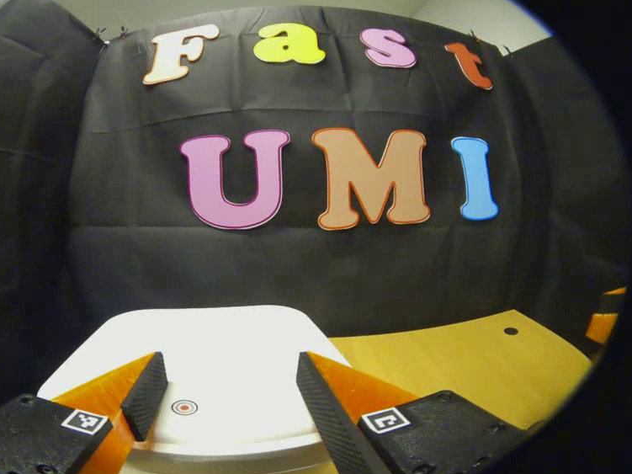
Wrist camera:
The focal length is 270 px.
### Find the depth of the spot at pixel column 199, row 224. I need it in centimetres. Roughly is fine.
Around 69 cm

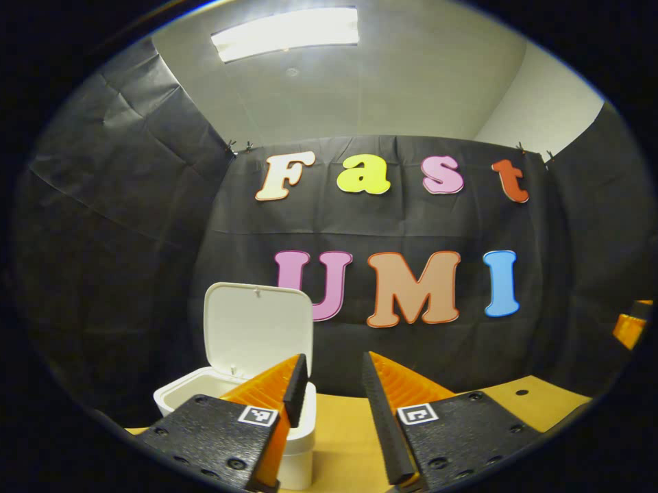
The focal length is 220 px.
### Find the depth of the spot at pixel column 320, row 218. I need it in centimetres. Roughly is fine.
Around 86 cm

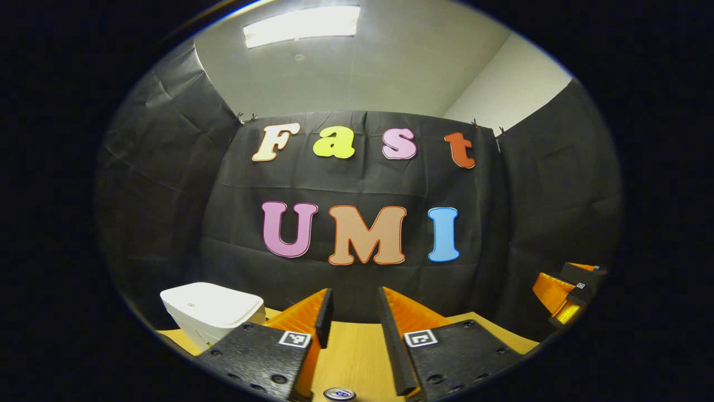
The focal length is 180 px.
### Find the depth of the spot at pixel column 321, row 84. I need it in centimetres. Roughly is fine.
Around 156 cm

